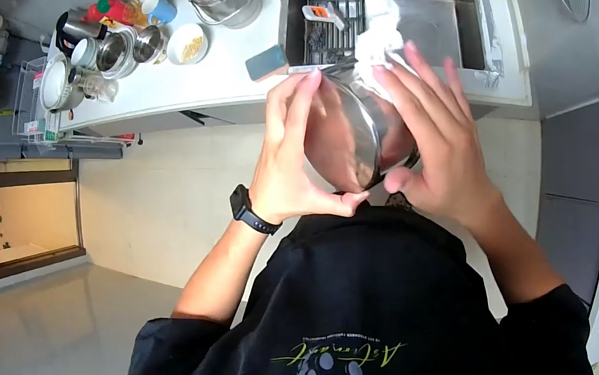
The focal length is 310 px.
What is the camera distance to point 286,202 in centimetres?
32.3

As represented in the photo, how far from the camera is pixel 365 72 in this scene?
0.243 meters

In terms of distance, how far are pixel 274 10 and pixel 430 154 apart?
0.765m

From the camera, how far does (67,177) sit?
6.393 ft

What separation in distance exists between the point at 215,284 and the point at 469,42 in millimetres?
1015

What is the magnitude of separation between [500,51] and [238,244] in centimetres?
80.1

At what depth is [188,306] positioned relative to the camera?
368 mm

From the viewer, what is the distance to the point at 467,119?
25.3cm

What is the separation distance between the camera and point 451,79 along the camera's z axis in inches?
10.19

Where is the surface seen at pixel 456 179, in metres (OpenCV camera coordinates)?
(0.138, -0.008, 0.246)

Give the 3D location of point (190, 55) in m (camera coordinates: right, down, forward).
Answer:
(-0.332, -0.401, 0.827)

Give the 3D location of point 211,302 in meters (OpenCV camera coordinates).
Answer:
(-0.113, 0.145, 0.360)

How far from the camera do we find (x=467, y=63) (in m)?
0.837

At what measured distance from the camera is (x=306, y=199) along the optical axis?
31.4 cm

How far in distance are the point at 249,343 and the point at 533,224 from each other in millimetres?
1579

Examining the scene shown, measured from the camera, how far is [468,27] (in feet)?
2.687
